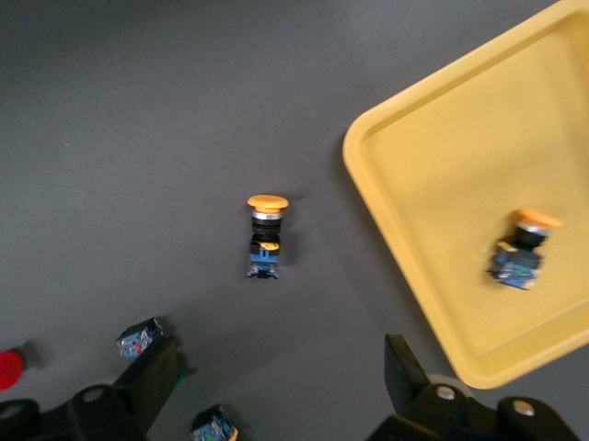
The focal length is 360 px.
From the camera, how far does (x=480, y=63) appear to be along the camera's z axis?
12.27 inches

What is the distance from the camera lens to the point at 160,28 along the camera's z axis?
322 millimetres

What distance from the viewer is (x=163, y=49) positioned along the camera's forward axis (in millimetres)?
326

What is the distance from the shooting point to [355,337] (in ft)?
1.329

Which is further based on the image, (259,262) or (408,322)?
(408,322)

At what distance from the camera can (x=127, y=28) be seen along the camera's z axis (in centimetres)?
32.1

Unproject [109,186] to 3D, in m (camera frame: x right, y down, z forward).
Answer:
(-0.188, -0.035, 0.356)

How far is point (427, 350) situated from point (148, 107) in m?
0.398

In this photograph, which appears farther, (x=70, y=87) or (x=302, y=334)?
(x=302, y=334)

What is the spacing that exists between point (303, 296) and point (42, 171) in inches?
11.56

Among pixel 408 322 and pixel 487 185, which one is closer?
pixel 487 185

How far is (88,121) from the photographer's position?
340 mm

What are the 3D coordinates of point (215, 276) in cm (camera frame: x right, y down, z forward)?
(-8.7, 5.8, 38.2)

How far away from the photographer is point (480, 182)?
36.2cm

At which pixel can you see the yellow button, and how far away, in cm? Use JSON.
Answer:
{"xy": [265, 235], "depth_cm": 34.3}

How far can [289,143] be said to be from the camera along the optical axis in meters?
0.351

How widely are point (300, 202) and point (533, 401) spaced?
28.5 cm

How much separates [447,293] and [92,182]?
1.283 feet
